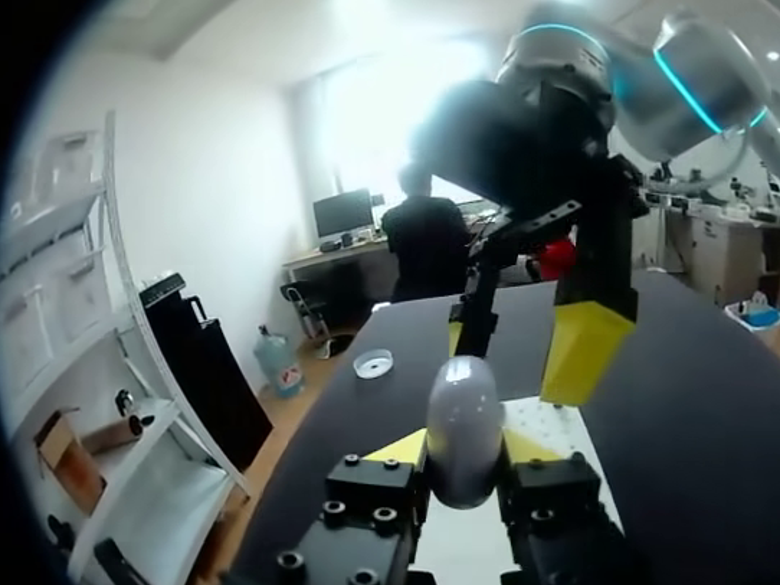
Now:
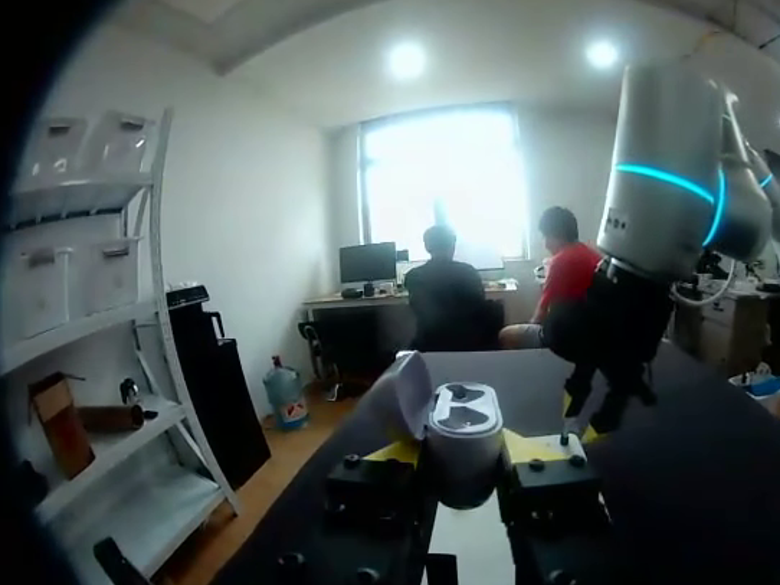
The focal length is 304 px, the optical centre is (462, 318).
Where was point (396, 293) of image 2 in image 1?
[375, 238]
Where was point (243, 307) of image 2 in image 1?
[223, 280]
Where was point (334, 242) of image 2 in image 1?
[307, 198]
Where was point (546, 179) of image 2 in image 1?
hidden
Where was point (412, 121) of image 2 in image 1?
[373, 64]
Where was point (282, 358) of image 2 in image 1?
[269, 325]
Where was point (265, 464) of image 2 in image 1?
[268, 437]
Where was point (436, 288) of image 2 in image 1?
[415, 229]
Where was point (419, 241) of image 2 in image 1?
[394, 181]
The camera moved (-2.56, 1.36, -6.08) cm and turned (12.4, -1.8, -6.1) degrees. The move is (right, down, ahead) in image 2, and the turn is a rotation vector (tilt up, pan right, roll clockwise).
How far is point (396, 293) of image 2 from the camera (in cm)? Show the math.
In image 1: (375, 238)
Lens distortion: small
Without the rotation = (375, 238) rotated by (-12.4, 1.8, 6.1) degrees = (393, 298)
Disparity in y = 298 - 293 = 5 px, too small to triangulate
Estimated depth ≈ 223.7 cm
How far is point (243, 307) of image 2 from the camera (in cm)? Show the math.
In image 1: (223, 280)
Lens distortion: too large to triangulate
Estimated depth ≈ 166.2 cm
